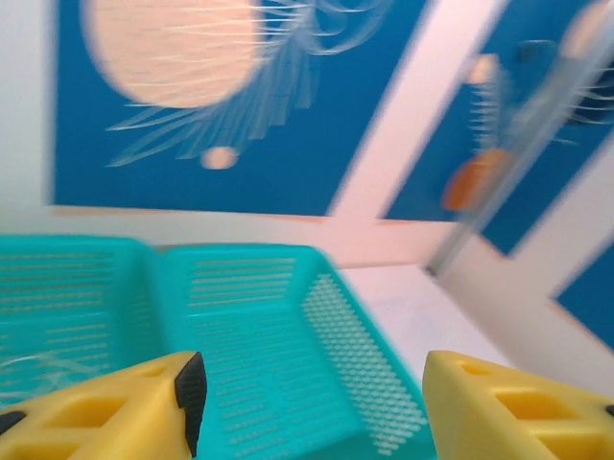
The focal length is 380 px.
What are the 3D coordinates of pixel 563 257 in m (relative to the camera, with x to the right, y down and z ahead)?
(0.501, 0.054, 0.731)

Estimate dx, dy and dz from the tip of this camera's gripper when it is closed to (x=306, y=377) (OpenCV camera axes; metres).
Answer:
(-0.003, 0.172, 0.435)

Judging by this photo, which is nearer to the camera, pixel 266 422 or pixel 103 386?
pixel 103 386

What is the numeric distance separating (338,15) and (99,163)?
33.1cm

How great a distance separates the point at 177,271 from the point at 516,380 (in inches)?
18.50

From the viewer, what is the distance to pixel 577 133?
717 mm

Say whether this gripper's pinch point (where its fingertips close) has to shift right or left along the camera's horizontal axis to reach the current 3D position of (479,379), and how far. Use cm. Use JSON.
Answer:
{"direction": "right", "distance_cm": 3.2}

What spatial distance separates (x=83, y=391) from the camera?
72 mm

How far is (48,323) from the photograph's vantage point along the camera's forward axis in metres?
0.449

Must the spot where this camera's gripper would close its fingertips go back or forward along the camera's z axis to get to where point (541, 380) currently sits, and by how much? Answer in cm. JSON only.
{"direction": "back", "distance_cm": 2.1}

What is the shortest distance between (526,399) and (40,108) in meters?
0.459

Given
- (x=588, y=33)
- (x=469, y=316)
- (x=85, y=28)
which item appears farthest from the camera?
(x=469, y=316)

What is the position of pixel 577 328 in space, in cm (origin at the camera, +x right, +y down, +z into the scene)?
(51.2, 18.8, 70.8)

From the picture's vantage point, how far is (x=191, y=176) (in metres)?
0.499

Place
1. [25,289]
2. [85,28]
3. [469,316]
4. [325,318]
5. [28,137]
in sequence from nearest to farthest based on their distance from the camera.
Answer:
[85,28] < [28,137] < [25,289] < [325,318] < [469,316]

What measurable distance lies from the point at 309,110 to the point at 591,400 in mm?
491

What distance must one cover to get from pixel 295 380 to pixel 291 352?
1.87 inches

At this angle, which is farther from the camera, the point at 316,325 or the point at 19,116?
the point at 316,325

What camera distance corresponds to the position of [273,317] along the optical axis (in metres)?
0.595

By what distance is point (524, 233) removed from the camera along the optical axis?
2.604 ft

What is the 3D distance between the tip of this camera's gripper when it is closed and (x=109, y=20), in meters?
0.398

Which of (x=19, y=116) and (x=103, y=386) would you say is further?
(x=19, y=116)

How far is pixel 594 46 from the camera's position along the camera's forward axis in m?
0.684

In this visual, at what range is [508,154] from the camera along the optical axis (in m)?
0.794

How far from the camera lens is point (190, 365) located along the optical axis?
0.085 metres

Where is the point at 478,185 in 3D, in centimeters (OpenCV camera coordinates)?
(37.7, -9.7, 83.0)

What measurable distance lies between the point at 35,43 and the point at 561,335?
36.26 inches
